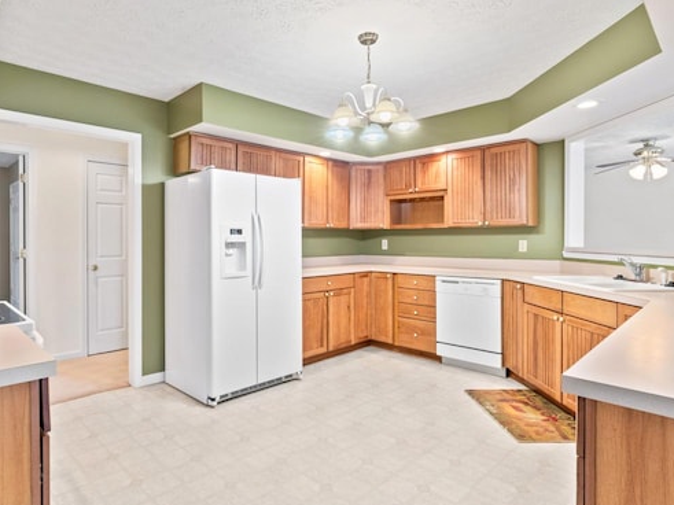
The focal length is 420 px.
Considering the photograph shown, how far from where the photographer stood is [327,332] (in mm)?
4280

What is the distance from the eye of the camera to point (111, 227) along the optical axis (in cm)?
451

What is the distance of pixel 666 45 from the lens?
2137mm

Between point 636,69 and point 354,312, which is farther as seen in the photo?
point 354,312

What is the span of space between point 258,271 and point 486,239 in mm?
2546

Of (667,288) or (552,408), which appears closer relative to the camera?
(667,288)

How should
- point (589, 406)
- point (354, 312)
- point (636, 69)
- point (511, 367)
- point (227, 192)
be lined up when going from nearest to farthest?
point (589, 406) < point (636, 69) < point (227, 192) < point (511, 367) < point (354, 312)

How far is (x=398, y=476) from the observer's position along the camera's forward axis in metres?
2.27

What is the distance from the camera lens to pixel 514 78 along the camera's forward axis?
3429mm

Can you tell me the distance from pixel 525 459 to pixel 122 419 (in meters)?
2.57

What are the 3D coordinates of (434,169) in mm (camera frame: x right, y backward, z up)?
(1036, -4660, 897)

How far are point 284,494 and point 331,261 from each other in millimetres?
3276

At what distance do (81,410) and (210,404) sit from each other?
92 cm

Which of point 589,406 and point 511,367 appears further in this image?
point 511,367

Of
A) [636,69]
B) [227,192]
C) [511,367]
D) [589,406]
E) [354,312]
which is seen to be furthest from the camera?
[354,312]

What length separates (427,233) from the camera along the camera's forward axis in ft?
16.5

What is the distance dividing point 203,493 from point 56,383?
88.3 inches

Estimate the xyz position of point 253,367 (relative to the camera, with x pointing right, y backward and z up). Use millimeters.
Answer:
(-683, -3394, -924)

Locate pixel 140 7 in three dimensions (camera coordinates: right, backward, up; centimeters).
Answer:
(-108, -224, 135)

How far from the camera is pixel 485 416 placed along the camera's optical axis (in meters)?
3.07

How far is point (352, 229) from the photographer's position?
17.6 ft

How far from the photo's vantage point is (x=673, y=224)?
3.01m

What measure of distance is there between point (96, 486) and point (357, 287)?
3038 mm
